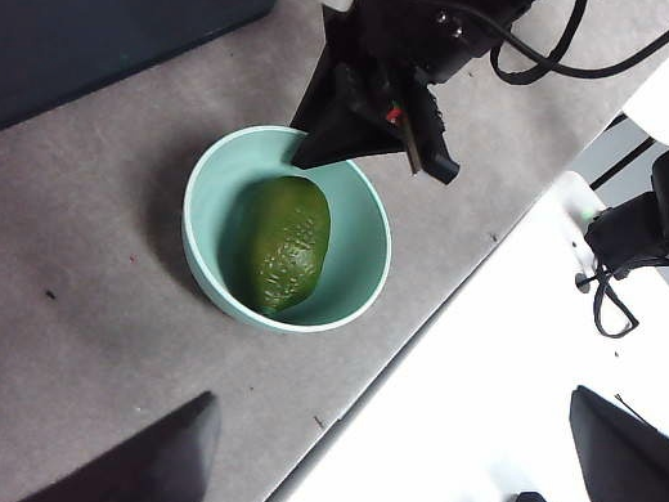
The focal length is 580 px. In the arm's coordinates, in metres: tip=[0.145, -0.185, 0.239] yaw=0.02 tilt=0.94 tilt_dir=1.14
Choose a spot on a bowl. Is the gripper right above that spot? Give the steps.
Bowl: pixel (254, 155)
Spot straight below the gripper: (179, 494)
Offset right in the picture ≈ 0.006 m
Offset up in the picture ≈ 0.181 m
Picture right, in the arm's axes = (cos(yaw), sin(yaw)) = (cos(0.02), sin(0.02)) = (1.000, 0.020)
Picture up, in the arm's axes = (-sin(yaw), cos(yaw)) = (-0.020, 1.000)
Move = offset right × picture right + offset up × picture up = 0.006 × (1.000, 0.020) + 0.181 × (-0.020, 1.000) = (0.002, 0.181) m
Goal = tip + move = (0.145, -0.185) + (0.002, 0.181) = (0.147, -0.004) m
Length of the move = √(0.002² + 0.181²) = 0.181 m
Lined up (within 0.02 m)? 0.181 ≥ 0.02, so no
